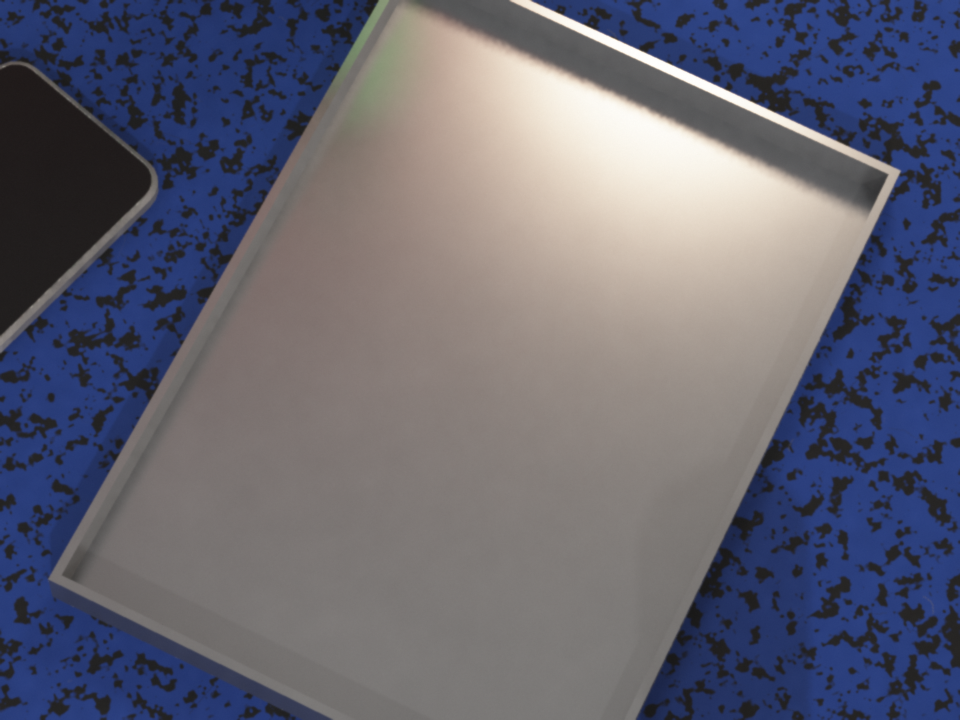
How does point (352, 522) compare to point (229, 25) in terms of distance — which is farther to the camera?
point (229, 25)

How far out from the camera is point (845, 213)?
1065mm

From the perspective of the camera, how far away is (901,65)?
3.577ft

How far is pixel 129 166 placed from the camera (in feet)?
3.45

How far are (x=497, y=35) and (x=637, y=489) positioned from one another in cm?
17.4

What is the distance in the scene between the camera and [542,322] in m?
1.04

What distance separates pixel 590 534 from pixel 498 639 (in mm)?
47

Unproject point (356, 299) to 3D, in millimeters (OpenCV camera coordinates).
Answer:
(-42, -20, 1043)

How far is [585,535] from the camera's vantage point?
101.6 centimetres

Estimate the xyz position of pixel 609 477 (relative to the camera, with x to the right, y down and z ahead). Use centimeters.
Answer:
(4.3, 3.9, 102.4)

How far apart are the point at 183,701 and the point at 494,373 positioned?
0.15m

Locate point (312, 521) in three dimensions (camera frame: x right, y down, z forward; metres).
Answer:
(-0.055, 0.053, 1.013)

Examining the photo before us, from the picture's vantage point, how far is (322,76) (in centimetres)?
107.6

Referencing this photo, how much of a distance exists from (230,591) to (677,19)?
263 mm

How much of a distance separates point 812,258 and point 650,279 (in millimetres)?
57

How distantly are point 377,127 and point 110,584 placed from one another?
18.7 centimetres

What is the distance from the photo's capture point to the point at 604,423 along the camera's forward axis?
1.03m

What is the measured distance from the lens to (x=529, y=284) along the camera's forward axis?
1048 millimetres

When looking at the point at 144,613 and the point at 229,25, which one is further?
the point at 229,25

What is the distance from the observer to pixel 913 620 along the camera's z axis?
1015mm
